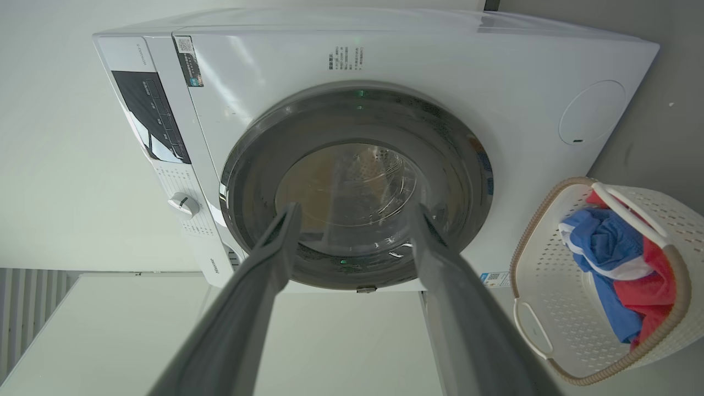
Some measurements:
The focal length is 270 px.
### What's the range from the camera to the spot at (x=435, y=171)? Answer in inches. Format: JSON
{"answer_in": 18.2}

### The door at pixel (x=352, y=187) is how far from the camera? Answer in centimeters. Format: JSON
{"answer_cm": 56.1}

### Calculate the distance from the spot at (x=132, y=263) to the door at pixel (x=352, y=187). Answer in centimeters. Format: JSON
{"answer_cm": 145.2}

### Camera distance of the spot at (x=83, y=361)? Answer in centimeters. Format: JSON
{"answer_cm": 102.0}

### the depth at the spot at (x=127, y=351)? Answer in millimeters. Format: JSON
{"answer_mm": 1055}

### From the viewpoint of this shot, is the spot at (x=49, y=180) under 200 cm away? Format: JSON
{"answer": true}

